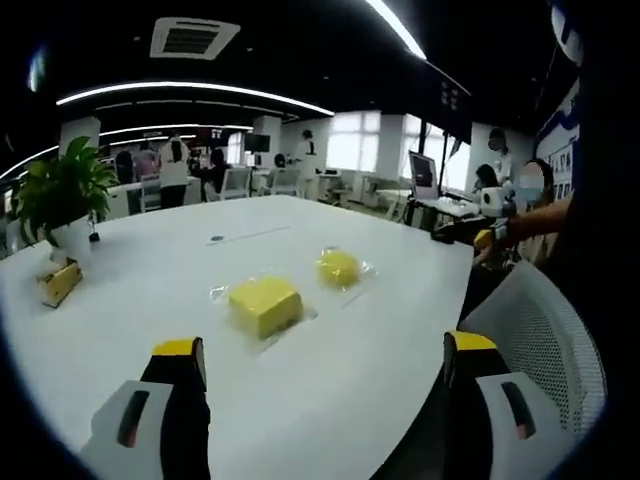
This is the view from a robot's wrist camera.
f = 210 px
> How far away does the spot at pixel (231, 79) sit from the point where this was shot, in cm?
In this image, the depth of the spot at pixel (231, 79) is roughly 312.7 centimeters.
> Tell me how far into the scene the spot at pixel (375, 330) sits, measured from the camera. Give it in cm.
The estimated depth of the spot at pixel (375, 330) from the camera is 28.4 centimeters.
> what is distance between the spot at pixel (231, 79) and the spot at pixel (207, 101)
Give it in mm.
The spot at pixel (231, 79) and the spot at pixel (207, 101) sit about 1420 millimeters from each other.
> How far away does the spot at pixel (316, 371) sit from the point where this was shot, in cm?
In camera coordinates, the spot at pixel (316, 371) has a depth of 21.1 centimeters.
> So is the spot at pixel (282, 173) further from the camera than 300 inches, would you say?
nope
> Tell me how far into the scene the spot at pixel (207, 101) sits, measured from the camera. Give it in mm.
The spot at pixel (207, 101) has a depth from the camera of 3988 millimeters.
